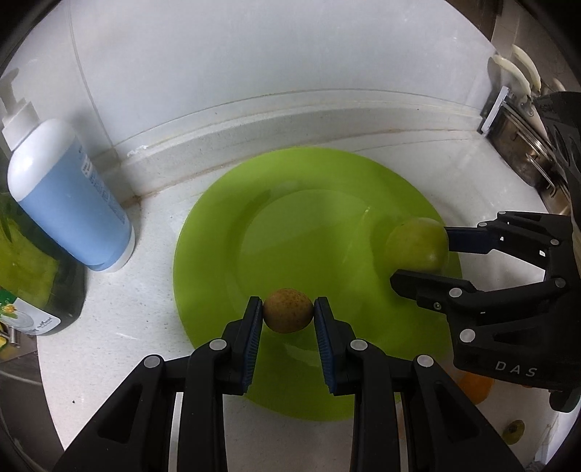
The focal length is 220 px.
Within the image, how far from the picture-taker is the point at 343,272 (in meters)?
0.156

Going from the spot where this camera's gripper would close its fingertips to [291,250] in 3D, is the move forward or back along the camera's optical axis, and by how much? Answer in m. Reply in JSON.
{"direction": "forward", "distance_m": 0.031}

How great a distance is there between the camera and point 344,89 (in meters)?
0.203

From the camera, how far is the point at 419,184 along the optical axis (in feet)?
0.711

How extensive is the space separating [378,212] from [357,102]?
0.145m

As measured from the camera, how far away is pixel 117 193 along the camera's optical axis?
0.556ft

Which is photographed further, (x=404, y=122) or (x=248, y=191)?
(x=404, y=122)

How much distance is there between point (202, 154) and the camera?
0.190 m

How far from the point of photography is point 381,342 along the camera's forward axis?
0.129 meters

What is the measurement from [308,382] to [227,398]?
5.3cm

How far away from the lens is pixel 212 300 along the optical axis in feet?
0.428

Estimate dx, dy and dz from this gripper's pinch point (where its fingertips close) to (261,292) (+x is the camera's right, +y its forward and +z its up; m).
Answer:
(-0.017, 0.014, 0.005)

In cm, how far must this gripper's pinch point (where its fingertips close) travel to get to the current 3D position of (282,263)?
3.5

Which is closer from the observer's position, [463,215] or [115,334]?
[115,334]

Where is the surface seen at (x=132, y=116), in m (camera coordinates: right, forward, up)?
(-0.133, 0.132, 0.112)

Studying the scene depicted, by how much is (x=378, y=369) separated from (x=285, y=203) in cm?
14.7

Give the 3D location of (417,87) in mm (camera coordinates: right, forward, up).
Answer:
(193, 225, 236)

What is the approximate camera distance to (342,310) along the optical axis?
0.142m

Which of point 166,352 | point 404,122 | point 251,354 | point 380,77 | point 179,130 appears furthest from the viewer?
point 404,122

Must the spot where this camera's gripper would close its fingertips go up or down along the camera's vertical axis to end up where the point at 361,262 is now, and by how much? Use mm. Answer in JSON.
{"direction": "up", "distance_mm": 23}

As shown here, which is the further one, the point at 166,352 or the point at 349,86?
the point at 349,86

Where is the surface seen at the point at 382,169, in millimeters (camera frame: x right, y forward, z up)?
(92, 192, 75)

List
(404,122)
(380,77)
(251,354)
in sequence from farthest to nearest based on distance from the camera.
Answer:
1. (404,122)
2. (380,77)
3. (251,354)

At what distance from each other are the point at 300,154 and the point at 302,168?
0.052 feet

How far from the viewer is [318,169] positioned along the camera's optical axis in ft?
0.628

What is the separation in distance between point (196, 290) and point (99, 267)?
0.092 metres

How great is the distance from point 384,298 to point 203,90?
223mm
